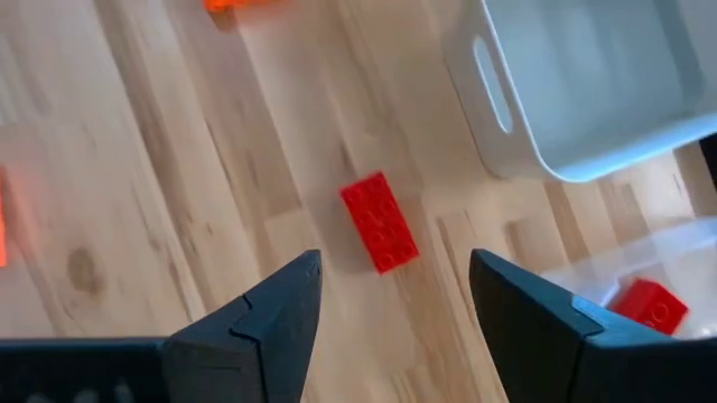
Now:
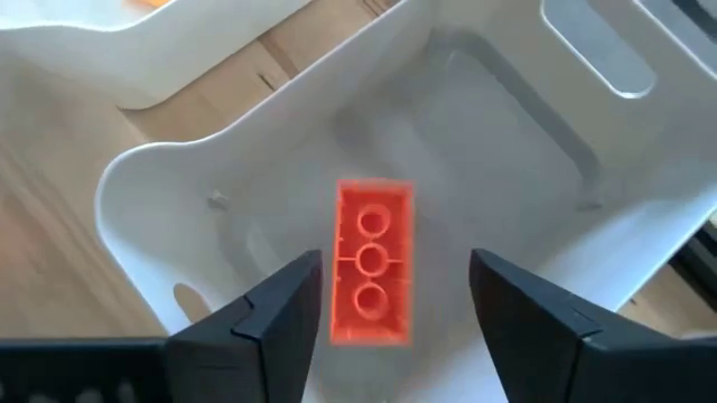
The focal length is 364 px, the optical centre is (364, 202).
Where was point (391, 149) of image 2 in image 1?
[570, 32]
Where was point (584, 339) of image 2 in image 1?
on the gripper
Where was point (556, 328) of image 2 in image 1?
on the gripper
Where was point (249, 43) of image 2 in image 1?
out of view
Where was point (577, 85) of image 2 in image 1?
out of view
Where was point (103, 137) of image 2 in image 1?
out of view
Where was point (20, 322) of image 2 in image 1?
[309, 50]
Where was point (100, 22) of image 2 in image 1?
out of view
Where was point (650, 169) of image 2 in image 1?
out of view
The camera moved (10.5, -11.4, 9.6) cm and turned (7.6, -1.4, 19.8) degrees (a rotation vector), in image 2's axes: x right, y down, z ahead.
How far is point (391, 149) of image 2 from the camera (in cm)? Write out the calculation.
Match in image 1: (570, 32)
Lens distortion: small
Without the rotation = (570, 32) rotated by (-7.6, 1.4, -19.8) degrees = (510, 28)
Disparity in y = 28 − 149 = -121 px
Pixels from centre = 28 − 202 = -174 px
Depth = (focal length × move down − pixels from centre × move ahead) / disparity = (364 × (-11.4) − (-174) × 9.6) / (-121) = (-4149.6 − (-1670.4)) / (-121) = -2479.2 / (-121) = 20.5 cm
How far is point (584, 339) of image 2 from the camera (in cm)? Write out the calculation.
Match in image 1: it moves with the camera, so can't triangulate
Estimated depth ≈ 5.9 cm
